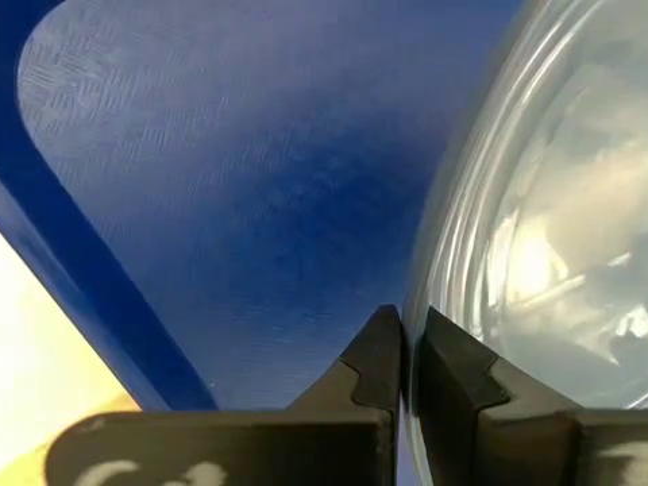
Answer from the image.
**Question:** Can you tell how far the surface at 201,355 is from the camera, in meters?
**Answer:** 0.206m

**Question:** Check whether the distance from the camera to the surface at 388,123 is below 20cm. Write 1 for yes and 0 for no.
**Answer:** 0

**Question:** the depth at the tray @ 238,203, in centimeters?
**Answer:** 20.8cm

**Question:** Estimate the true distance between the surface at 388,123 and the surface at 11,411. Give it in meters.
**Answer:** 0.211m

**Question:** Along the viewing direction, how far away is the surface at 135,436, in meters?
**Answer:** 0.037m

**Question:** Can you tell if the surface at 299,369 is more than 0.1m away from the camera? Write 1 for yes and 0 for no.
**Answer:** 1

